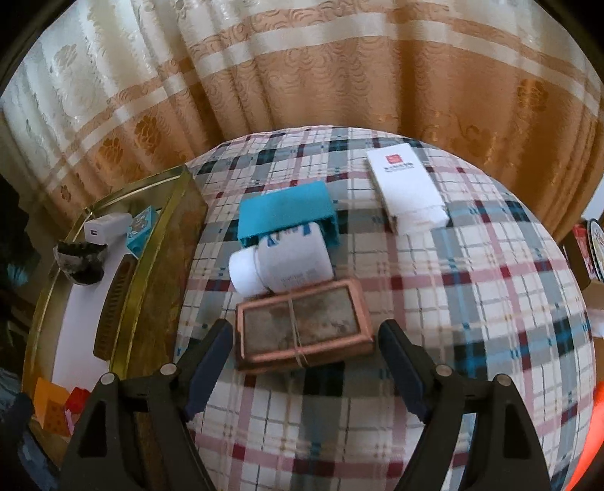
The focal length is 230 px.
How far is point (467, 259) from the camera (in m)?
0.128
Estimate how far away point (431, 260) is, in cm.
13.7
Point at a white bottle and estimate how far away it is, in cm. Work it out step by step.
Position in the image: (288, 260)
Edge pixels: (270, 234), (286, 290)
Size in the image = sqrt((286 - 270)^2 + (290 - 234)^2) = 58 px
Actual size ≈ 3.3 cm
Distance = focal length * actual size / size in the image = 230 * 3.3 / 58 = 13.1 cm
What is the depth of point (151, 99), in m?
0.315
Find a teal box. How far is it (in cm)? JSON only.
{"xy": [141, 227], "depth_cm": 16.5}
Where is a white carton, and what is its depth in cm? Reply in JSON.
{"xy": [414, 205], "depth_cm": 13.5}
